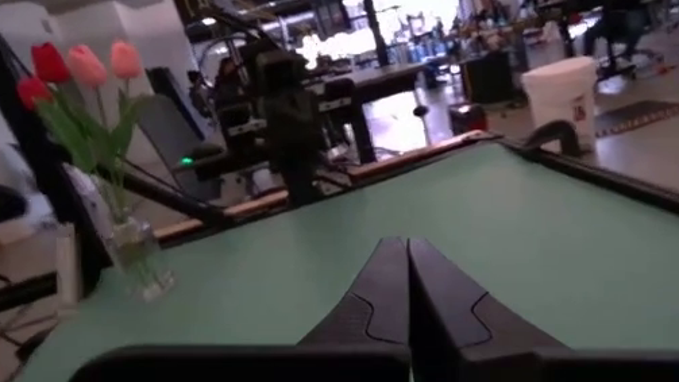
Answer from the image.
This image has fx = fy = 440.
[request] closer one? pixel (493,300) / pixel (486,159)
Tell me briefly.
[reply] That would be pixel (493,300).
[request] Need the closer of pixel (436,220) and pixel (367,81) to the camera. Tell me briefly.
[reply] The closer one is pixel (436,220).
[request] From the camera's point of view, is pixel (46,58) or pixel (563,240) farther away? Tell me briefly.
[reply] Pixel (46,58) is the more distant one.
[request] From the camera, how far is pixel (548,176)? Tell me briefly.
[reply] I'd estimate 59.9 centimetres.
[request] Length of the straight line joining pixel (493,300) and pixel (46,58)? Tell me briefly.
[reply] Roughly 60.9 centimetres.
